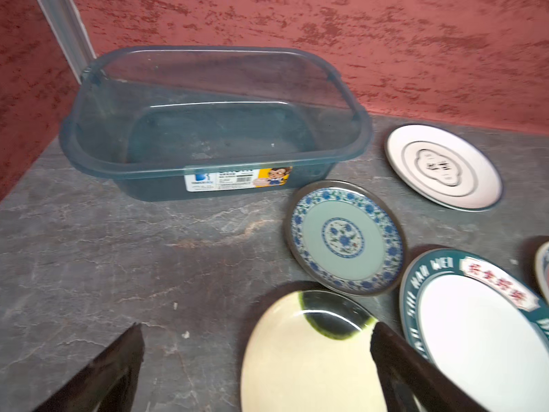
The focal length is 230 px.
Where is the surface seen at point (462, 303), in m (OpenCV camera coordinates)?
(0.211, 0.103, 0.280)

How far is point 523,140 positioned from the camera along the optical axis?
0.503 m

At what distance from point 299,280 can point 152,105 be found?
351mm

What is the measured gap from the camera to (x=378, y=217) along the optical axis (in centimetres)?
32.4

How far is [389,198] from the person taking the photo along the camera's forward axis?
0.359 meters

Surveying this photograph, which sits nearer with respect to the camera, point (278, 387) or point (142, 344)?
point (142, 344)

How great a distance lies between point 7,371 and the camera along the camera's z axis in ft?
0.590

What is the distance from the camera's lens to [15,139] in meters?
0.316

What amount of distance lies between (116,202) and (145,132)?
0.421 ft

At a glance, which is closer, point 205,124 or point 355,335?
point 355,335

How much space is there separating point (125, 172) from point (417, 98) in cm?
54.3

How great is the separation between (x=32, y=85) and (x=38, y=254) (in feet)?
0.917

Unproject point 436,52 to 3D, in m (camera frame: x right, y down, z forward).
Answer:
(0.281, -0.250, 0.426)

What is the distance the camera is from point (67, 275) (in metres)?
0.227

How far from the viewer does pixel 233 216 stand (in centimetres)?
29.5

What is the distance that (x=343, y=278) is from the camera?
27.1cm

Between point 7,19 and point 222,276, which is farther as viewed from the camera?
point 7,19
